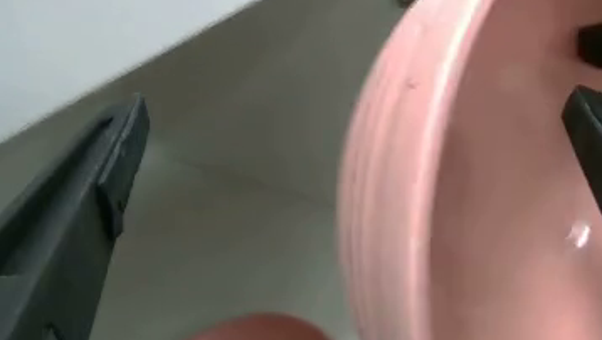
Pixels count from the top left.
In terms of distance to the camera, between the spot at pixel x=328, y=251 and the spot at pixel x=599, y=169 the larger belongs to the spot at pixel x=328, y=251.
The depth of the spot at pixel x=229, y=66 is 509 millimeters.
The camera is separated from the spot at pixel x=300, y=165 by 524 millimeters.
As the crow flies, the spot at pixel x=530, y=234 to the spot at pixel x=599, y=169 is 59 millimeters.
